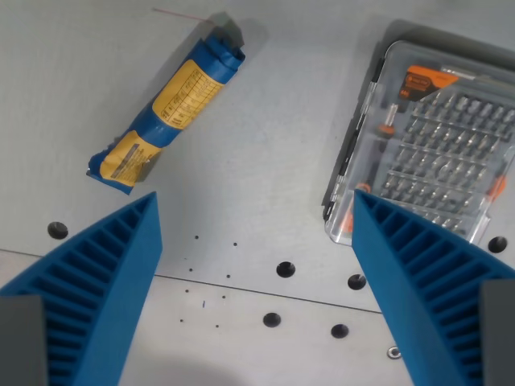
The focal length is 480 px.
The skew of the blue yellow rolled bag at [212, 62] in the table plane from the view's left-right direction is 48 degrees.
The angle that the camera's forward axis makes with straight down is 26 degrees.
